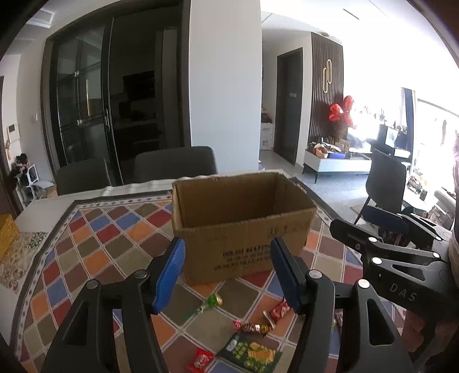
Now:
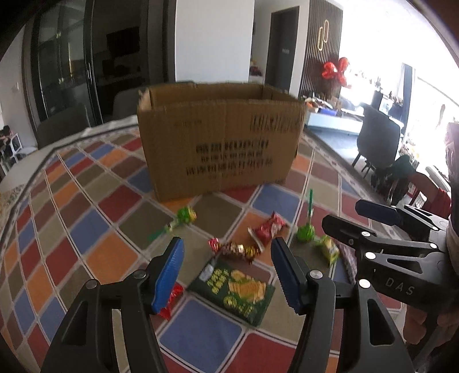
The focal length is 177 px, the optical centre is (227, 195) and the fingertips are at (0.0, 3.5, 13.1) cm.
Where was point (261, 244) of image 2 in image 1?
[273, 322]
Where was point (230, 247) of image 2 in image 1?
[249, 327]
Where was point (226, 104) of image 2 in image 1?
[248, 223]
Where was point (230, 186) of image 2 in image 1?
[249, 272]
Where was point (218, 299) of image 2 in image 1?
[239, 362]
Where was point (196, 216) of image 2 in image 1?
[222, 301]
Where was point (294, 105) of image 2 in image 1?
[305, 211]
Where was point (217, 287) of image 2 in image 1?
[239, 355]
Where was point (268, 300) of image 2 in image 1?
[276, 361]
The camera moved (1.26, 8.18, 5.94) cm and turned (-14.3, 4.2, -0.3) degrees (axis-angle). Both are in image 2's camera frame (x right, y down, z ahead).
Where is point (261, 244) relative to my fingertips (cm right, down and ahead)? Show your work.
Match in image 1: (273, 322)
Lens distortion: too large to triangulate
Depth by eye ~ 21.1 cm
Right of the camera ~ 4.2 cm
Down from the camera ~ 6.1 cm
From the fingertips = (right, down, depth) - fingertips = (4.2, 6.1, 21.1) - (0.0, 3.5, 13.1) = (4.2, 2.6, 8.0) cm
Is that point where the fingertips would close? no
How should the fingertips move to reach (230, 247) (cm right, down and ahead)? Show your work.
Match in image 1: (249, 327)
Lens distortion: too large to triangulate
Depth by eye ~ 19.8 cm
Right of the camera ~ 0.4 cm
Down from the camera ~ 6.1 cm
From the fingertips = (right, down, depth) - fingertips = (0.4, 6.1, 19.8) - (0.0, 3.5, 13.1) = (0.4, 2.6, 6.7) cm
Is that point where the fingertips would close? no
